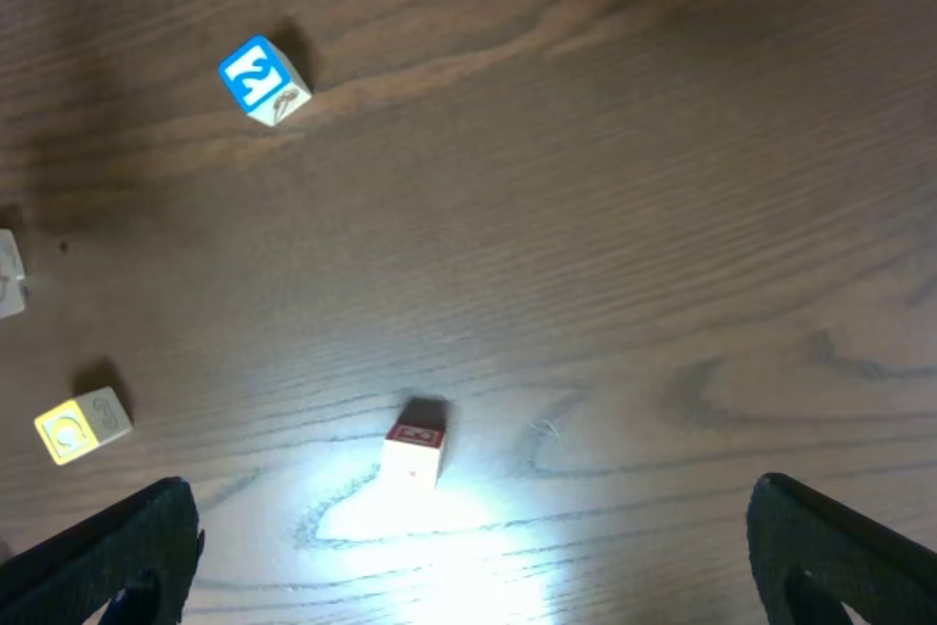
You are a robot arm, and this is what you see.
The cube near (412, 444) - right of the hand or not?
No.
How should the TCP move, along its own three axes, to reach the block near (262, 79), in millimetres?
Move the gripper 103mm left, 60mm up and 233mm forward.
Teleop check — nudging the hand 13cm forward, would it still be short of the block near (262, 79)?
Yes.
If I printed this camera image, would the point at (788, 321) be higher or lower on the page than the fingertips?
In the camera image, the point at (788, 321) appears higher than the fingertips.
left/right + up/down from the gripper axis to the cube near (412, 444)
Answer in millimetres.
The alignment correction needed for the cube near (412, 444) in the end effector's frame is 28mm left and 115mm down.
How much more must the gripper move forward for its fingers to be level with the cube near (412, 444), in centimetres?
17.0cm ahead.
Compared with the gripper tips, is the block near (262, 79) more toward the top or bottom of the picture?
The block near (262, 79) is nearer the top of the picture than the gripper tips.
